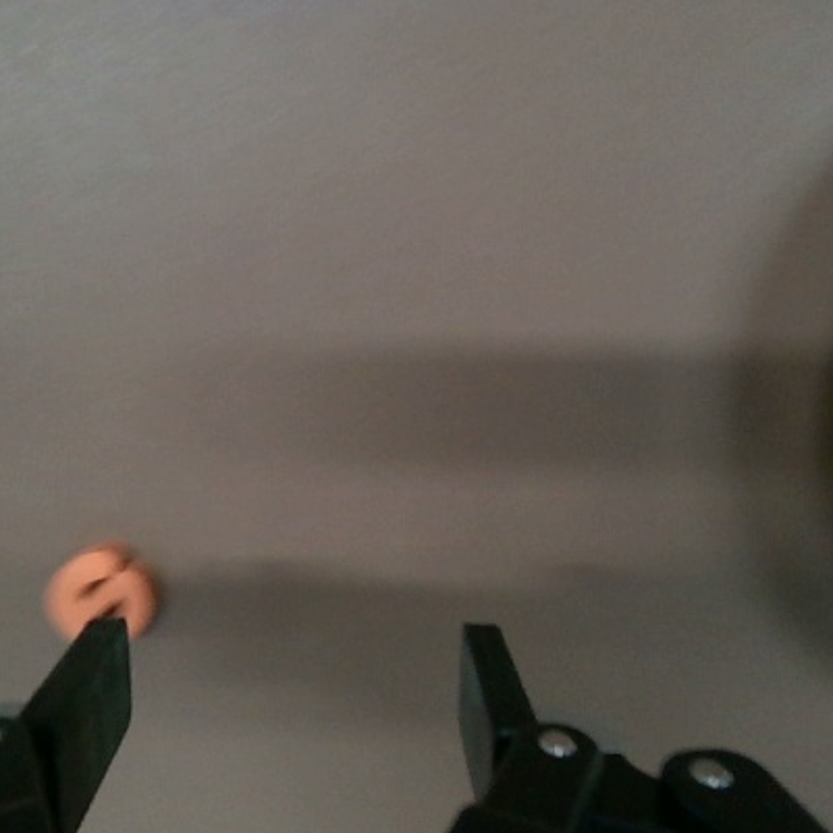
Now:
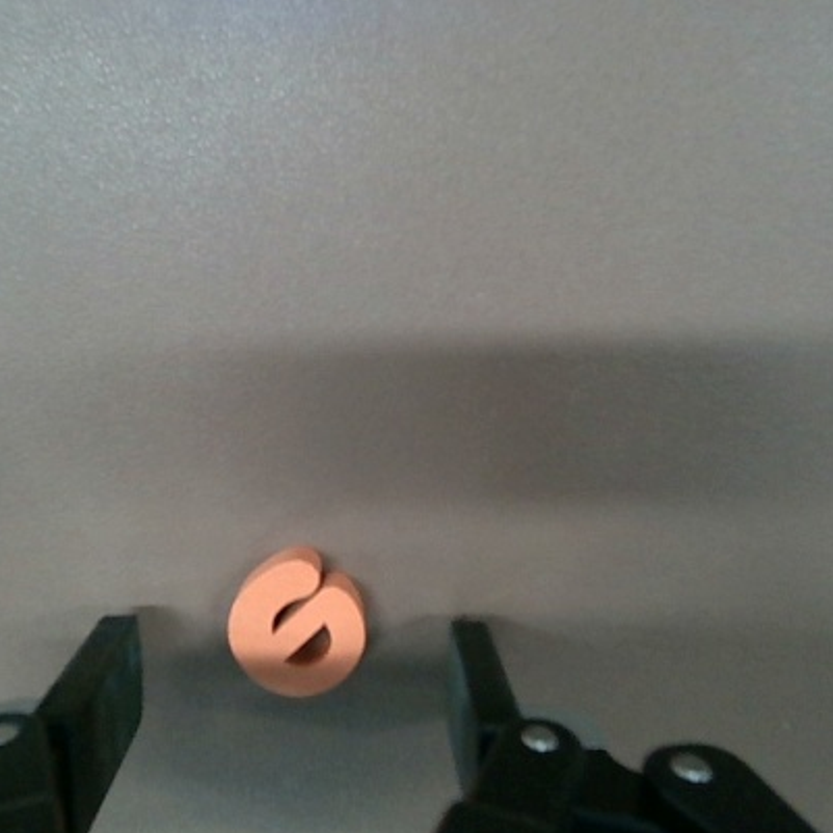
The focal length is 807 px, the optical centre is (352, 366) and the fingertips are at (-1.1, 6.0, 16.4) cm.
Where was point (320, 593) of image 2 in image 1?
[120, 575]
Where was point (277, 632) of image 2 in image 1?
[85, 601]
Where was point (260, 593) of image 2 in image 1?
[70, 572]
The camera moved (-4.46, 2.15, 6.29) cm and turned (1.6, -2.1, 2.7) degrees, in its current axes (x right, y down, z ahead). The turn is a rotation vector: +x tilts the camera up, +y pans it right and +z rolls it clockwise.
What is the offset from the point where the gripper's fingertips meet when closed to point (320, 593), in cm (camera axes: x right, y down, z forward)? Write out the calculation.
Same point in image 1: (120, 575)
Lens distortion: small
Corrected for the turn = (120, 575) rotated by (-1.6, 2.1, -2.7) degrees = (161, 607)
Parallax in x = 161 - 320 = -159 px
Pixels from centre = 161 - 352 = -191 px
Depth = (focal length * move right - pixels from centre * move ahead) / parallax = (807 * (-4.46) - (-191) * 6.29) / (-159) = (-3599.22 - (-1201.39)) / (-159) = -2397.83 / (-159) = 15.1 cm
Right of the camera = (x - centre x) * depth / focal length = (320 - 352) * 15.1 / 807 = -0.6 cm
Down from the camera = (y - centre y) * depth / focal length = (593 - 366) * 15.1 / 807 = 4.2 cm
From the fingertips = (right, down, depth) - fingertips = (-0.6, 4.2, 15.1) - (-1.1, 6.0, 16.4) = (0.5, -1.8, -1.3) cm
Between the fingers? no
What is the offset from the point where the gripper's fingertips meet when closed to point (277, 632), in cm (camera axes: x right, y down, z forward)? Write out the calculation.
Same point in image 1: (85, 601)
Lens distortion: small
Corrected for the turn = (85, 601) rotated by (-1.6, 2.1, -2.7) degrees = (127, 635)
Parallax in x = 127 - 277 = -150 px
Pixels from centre = 127 - 352 = -225 px
Depth = (focal length * move right - pixels from centre * move ahead) / parallax = (807 * (-4.46) - (-225) * 6.29) / (-150) = (-3599.22 - (-1415.25)) / (-150) = -2183.97 / (-150) = 14.6 cm
Right of the camera = (x - centre x) * depth / focal length = (277 - 352) * 14.6 / 807 = -1.4 cm
Down from the camera = (y - centre y) * depth / focal length = (632 - 366) * 14.6 / 807 = 4.8 cm
From the fingertips = (right, down, depth) - fingertips = (-1.4, 4.8, 14.6) - (-1.1, 6.0, 16.4) = (-0.3, -1.2, -1.8) cm
Between the fingers? maybe
